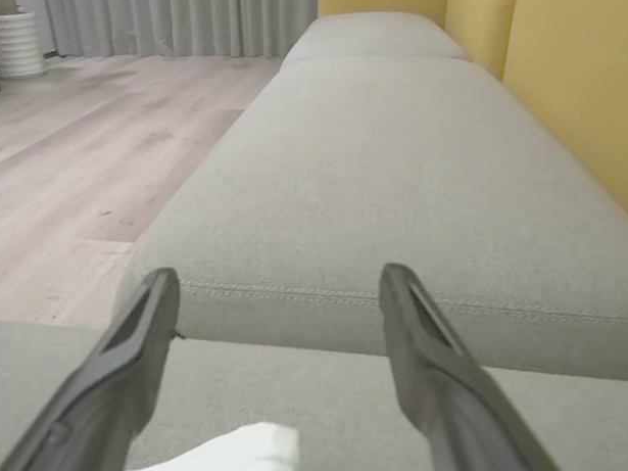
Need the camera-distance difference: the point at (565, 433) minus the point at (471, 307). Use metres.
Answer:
roughly -0.173m
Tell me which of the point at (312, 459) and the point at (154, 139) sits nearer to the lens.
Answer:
the point at (312, 459)
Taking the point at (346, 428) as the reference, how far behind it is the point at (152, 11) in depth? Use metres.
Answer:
roughly 3.138m
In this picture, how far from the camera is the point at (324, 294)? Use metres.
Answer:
roughly 0.462m
